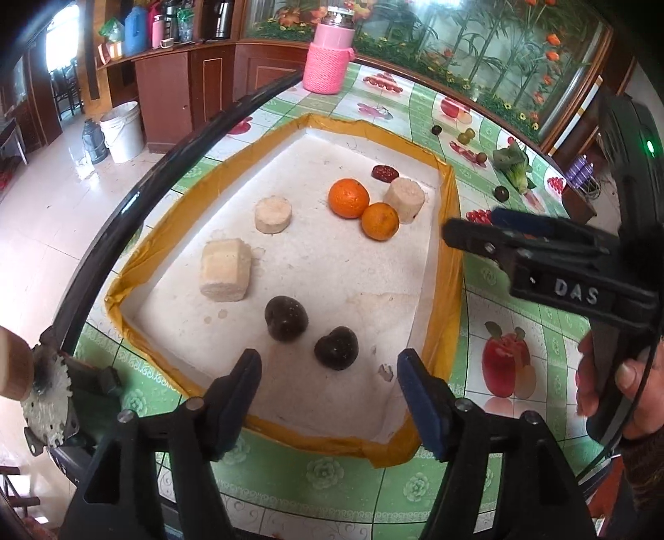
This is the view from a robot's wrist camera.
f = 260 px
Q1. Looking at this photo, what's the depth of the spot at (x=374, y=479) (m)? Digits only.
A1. 0.125

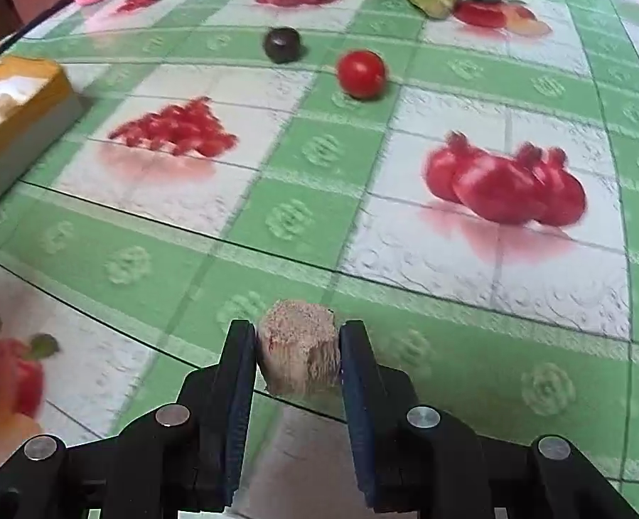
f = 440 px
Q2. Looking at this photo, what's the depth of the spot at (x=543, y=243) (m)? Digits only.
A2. 0.183

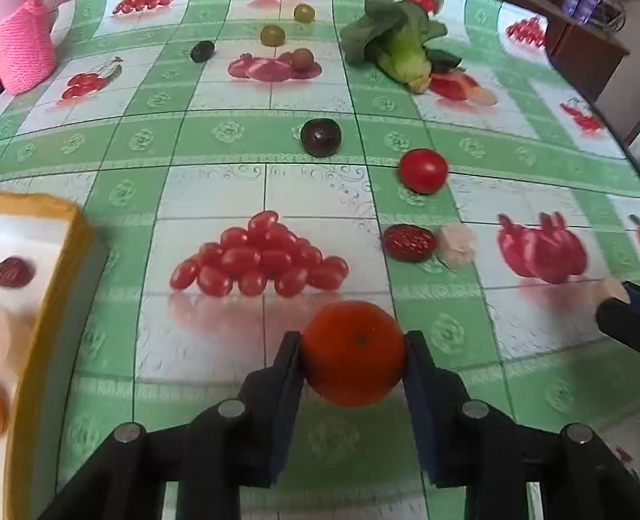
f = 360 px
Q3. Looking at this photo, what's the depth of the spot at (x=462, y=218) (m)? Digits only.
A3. 0.222

